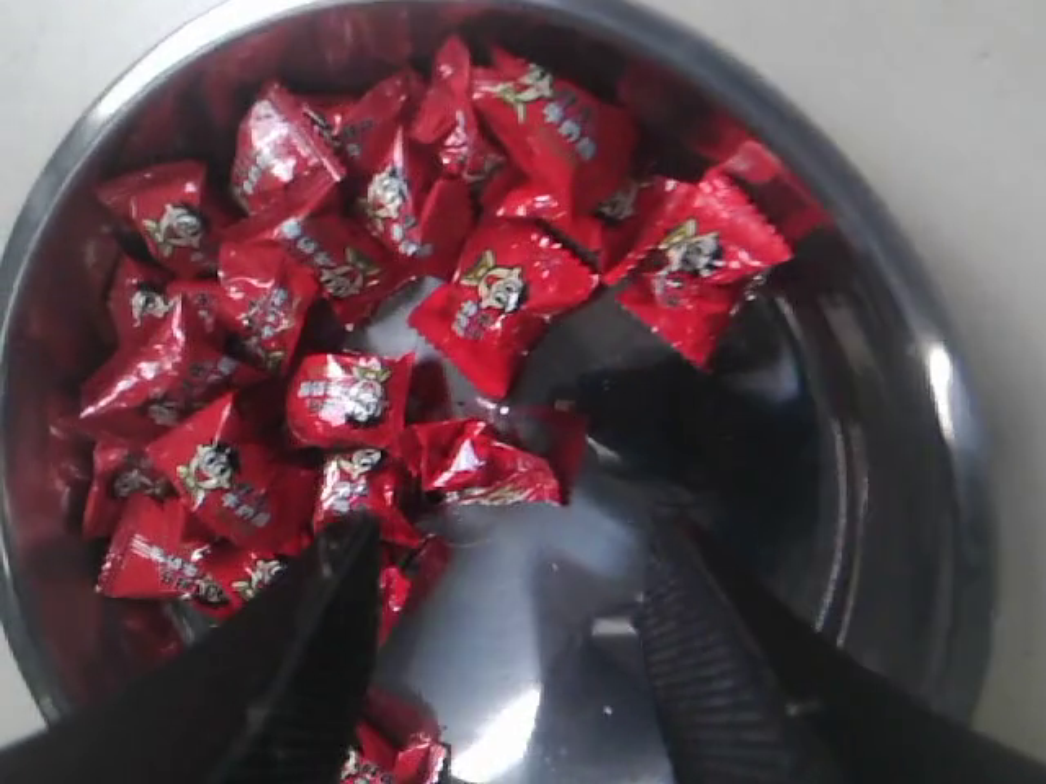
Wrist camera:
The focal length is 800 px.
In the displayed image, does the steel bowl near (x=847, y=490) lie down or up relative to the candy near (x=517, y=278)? down
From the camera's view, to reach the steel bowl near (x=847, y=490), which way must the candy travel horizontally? right
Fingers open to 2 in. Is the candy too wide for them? no
